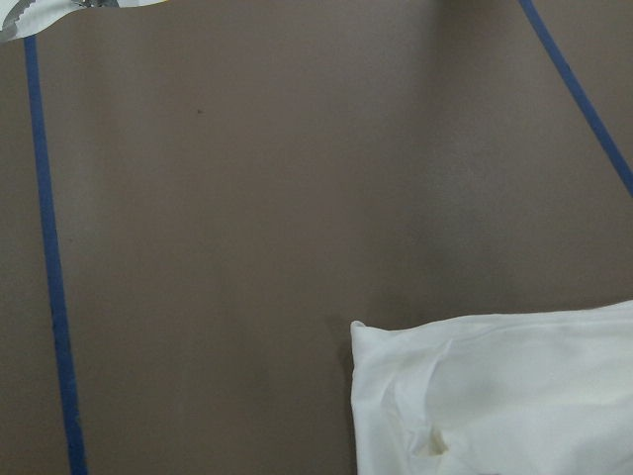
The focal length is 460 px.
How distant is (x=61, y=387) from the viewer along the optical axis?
28.8 cm

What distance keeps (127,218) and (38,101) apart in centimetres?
12.9

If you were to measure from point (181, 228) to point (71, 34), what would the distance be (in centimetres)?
20.0

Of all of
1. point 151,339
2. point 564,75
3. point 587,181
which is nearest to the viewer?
point 151,339

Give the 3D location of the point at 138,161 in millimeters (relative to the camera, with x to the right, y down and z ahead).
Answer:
(-131, -58, 338)

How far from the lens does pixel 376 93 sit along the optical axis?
351 mm

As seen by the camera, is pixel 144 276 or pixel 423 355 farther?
pixel 144 276

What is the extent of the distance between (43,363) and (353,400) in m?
0.199

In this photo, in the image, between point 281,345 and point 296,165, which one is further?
point 296,165

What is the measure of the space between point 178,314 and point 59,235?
0.105m

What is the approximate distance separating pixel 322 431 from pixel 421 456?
0.059 meters

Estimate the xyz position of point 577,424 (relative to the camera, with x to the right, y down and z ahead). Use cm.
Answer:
(15.0, 10.6, 26.4)

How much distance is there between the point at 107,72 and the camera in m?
0.363

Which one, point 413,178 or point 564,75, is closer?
point 413,178

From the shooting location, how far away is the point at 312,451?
0.271 meters

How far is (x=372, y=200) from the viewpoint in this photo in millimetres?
323

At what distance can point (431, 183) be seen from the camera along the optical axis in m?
0.325

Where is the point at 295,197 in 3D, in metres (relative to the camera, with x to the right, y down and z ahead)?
(-0.015, -0.030, 0.325)

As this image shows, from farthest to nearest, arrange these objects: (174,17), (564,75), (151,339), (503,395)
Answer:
1. (174,17)
2. (564,75)
3. (151,339)
4. (503,395)

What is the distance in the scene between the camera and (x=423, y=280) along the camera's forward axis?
0.303m

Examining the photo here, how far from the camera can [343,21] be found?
374mm

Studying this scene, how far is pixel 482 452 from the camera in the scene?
0.865ft

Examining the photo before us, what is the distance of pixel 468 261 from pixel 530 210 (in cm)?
5.9
